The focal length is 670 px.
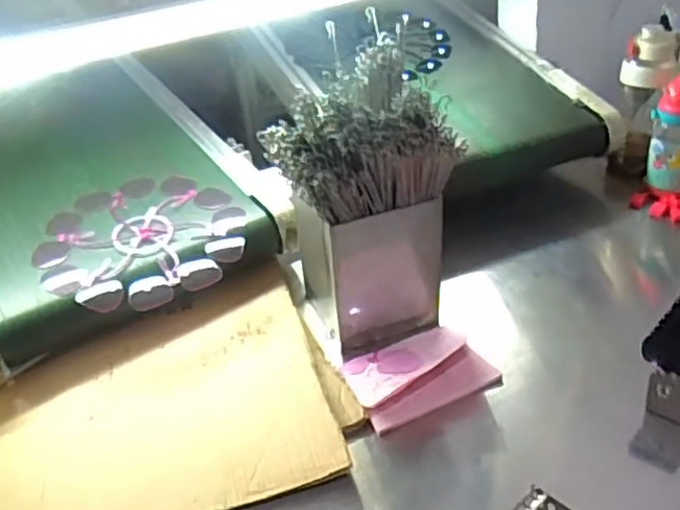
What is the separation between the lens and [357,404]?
2.594ft

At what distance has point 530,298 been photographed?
95.2cm

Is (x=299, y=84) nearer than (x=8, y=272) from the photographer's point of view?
No

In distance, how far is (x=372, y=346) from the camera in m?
0.90

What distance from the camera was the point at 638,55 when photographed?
1116mm

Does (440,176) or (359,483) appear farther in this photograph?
(440,176)

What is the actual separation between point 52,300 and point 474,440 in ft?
1.85

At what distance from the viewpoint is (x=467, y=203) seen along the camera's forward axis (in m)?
1.11

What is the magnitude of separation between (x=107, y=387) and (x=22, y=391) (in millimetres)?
113

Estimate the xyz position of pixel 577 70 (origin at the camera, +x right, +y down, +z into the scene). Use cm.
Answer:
(51.3, -39.9, 144.3)

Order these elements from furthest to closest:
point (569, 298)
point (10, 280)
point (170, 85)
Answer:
point (170, 85) > point (569, 298) > point (10, 280)

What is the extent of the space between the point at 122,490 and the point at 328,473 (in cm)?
21.9

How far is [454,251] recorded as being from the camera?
116.6cm

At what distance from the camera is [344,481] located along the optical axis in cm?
70.9

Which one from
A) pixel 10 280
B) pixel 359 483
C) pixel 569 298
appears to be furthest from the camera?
pixel 569 298

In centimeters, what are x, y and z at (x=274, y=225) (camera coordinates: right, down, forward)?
(-9.9, -4.5, 100.8)

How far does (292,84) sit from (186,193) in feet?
1.28

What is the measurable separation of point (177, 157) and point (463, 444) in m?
0.63

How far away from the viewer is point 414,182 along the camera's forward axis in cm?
79.2

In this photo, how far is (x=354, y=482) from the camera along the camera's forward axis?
70.9 cm

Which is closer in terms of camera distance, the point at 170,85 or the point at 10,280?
the point at 10,280

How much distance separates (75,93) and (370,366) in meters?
0.66

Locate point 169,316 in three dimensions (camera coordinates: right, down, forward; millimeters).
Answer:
(-238, 85, 931)
